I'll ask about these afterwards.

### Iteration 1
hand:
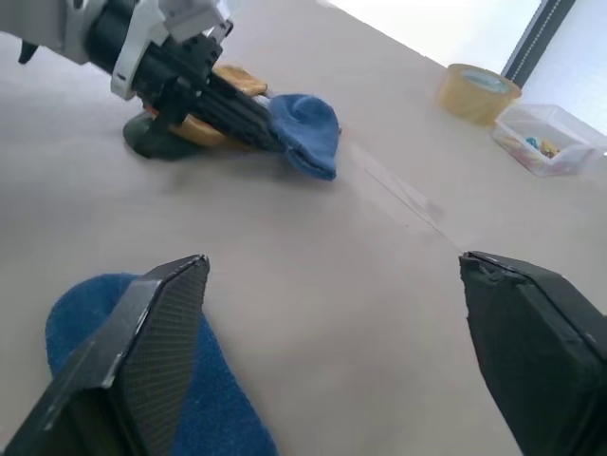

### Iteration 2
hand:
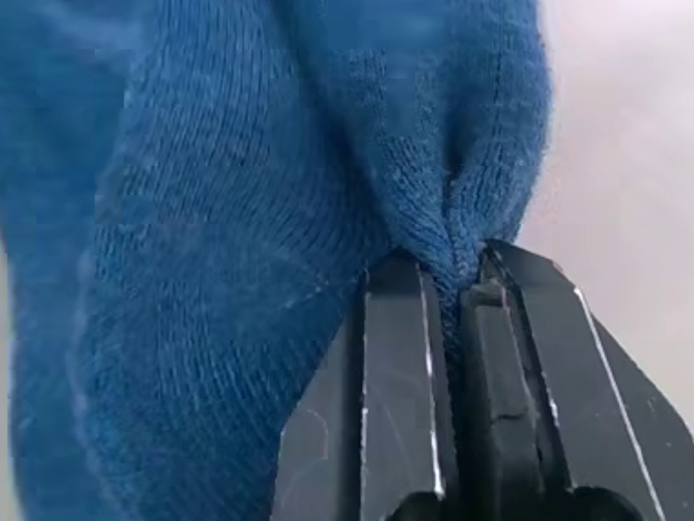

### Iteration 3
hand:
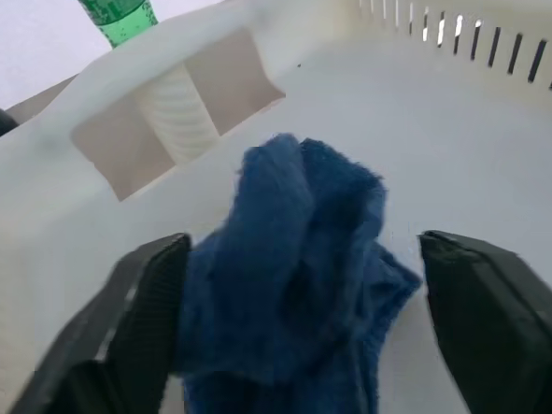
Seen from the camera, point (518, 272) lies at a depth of 0.070 meters.
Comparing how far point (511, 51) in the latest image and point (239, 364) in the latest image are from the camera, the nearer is point (239, 364) in the latest image.
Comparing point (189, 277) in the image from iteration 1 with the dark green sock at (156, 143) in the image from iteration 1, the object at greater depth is the dark green sock at (156, 143) in the image from iteration 1.
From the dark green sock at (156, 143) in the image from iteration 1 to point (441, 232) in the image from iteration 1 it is 0.261 meters.
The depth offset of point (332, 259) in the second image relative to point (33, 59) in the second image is -0.048 meters.
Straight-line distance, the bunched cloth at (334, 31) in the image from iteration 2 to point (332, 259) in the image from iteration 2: 0.032 meters.
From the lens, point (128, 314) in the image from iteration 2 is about 0.090 meters away.
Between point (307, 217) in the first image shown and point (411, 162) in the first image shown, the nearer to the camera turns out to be point (307, 217) in the first image shown.
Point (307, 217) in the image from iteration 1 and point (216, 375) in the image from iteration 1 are 0.159 meters apart.
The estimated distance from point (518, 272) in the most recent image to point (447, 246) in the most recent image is 0.018 meters.
